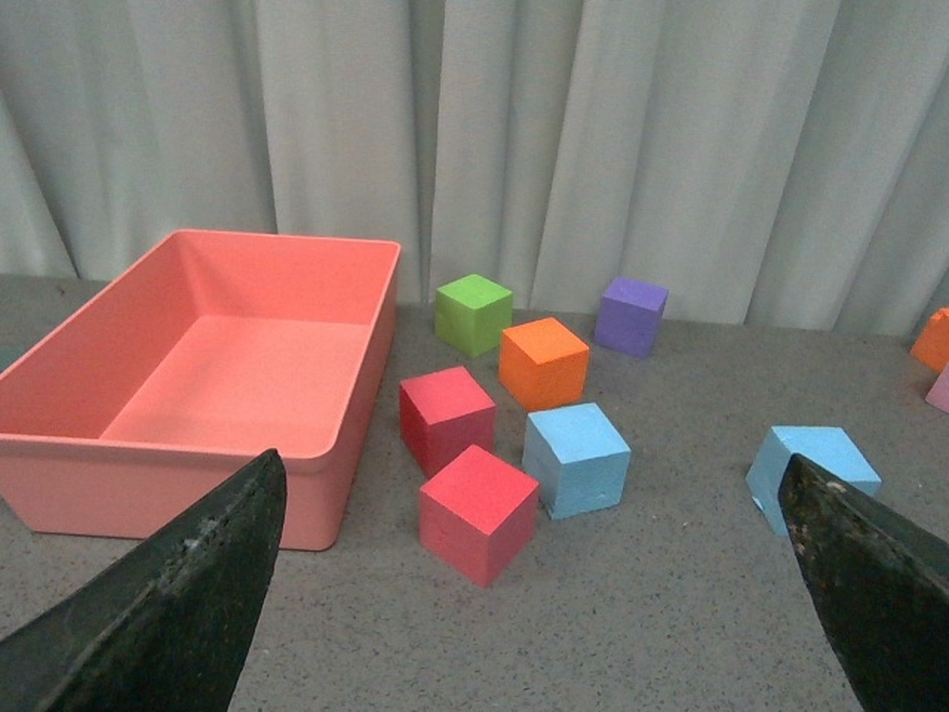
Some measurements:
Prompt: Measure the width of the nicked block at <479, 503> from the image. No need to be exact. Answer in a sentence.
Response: A gripper closing on the nicked block at <479, 503> needs an opening of about 8 cm.

